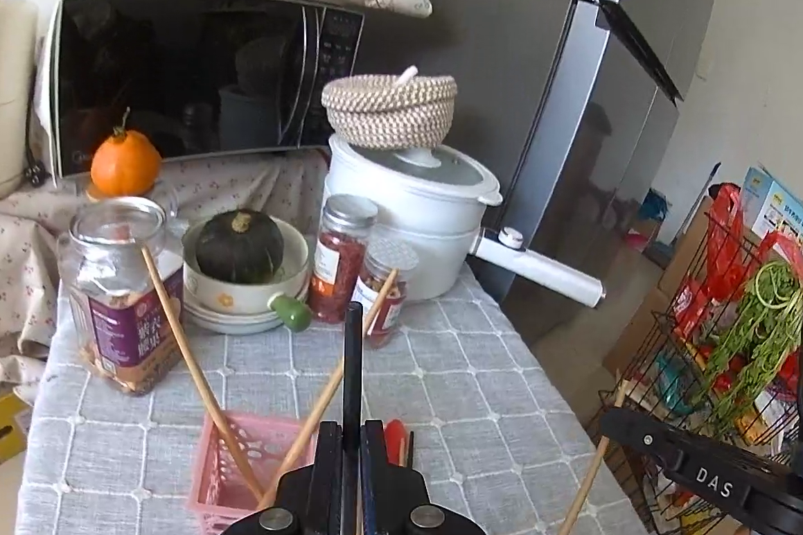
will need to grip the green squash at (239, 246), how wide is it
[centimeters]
Roughly 9.9 centimeters.

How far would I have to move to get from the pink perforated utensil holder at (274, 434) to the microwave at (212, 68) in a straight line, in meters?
About 0.491 meters.

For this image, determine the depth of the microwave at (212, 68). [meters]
0.485 meters or so.

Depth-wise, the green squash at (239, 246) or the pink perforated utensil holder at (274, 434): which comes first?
The pink perforated utensil holder.

